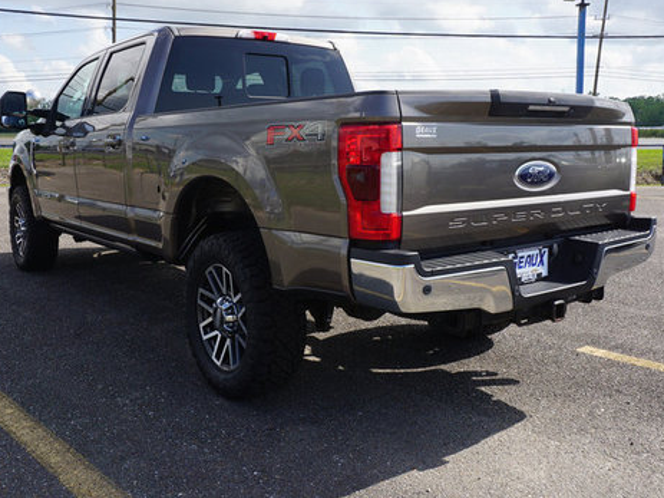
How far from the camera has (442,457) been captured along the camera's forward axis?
3090mm

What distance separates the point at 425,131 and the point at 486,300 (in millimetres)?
804

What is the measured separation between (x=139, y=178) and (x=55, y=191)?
72.4 inches

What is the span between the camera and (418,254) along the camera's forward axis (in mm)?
2892

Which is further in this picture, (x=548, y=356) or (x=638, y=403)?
(x=548, y=356)

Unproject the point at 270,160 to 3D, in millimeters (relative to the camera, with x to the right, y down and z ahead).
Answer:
(-296, -428, 3286)

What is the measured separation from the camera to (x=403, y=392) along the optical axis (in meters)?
3.81

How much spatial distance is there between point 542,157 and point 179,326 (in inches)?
112

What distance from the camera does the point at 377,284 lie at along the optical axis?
2.88 metres

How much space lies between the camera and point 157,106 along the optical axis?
451 centimetres

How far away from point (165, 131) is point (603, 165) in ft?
8.33

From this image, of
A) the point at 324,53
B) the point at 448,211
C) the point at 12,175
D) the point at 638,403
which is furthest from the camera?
the point at 12,175

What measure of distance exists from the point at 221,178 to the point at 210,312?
75cm

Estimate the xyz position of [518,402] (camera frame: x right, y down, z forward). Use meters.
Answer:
(0.98, 0.81, 3.70)

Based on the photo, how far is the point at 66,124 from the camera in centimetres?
560

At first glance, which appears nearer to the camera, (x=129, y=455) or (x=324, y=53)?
(x=129, y=455)

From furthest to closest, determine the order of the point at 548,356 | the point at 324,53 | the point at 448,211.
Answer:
the point at 324,53, the point at 548,356, the point at 448,211

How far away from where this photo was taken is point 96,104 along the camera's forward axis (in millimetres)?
5331

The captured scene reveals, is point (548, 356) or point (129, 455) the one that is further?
point (548, 356)

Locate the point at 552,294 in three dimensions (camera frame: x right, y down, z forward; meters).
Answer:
(1.07, 0.22, 3.38)

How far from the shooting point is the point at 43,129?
598cm

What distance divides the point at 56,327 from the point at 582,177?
3677 mm

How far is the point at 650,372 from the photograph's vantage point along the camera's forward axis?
4.14 meters
